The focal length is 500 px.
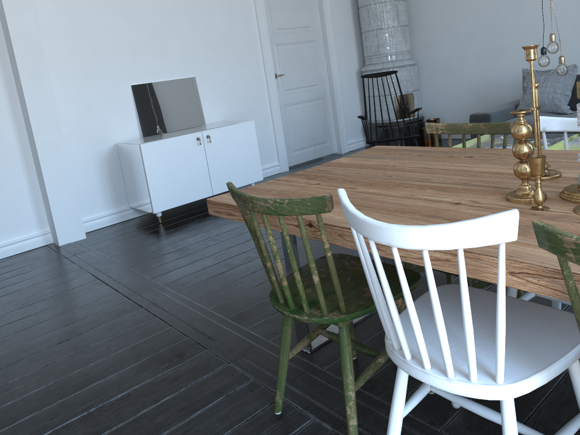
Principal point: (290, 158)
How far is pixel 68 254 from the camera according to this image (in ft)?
12.8

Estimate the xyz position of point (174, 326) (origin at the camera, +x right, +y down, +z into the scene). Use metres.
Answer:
(-0.57, 0.83, 2.46)

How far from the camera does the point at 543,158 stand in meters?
1.24

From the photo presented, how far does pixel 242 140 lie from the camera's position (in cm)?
487

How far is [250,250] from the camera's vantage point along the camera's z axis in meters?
3.40

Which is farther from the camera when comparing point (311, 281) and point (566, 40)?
point (566, 40)

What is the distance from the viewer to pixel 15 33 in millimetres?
3902

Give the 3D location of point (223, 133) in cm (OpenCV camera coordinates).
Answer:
(-63, -23, 473)

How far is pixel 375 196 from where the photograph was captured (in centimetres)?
162

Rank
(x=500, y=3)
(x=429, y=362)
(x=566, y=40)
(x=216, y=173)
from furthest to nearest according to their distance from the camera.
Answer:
(x=500, y=3)
(x=566, y=40)
(x=216, y=173)
(x=429, y=362)

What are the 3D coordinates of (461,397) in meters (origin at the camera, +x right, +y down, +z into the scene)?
(0.47, 0.66, 1.36)

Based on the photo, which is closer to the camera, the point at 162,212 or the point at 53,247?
the point at 53,247

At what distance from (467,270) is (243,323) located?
1562 mm

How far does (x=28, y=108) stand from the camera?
3.98 meters

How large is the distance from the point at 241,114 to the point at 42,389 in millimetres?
3769

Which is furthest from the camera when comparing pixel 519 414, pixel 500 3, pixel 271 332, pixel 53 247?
pixel 500 3

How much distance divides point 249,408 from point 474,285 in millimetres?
942

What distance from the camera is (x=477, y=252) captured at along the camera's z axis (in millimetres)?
1054

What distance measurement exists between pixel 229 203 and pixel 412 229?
36.5 inches

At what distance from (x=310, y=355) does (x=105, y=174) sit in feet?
10.4

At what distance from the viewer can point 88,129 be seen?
4.48 metres

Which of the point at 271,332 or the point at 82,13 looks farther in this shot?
the point at 82,13

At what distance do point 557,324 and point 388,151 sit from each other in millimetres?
1210
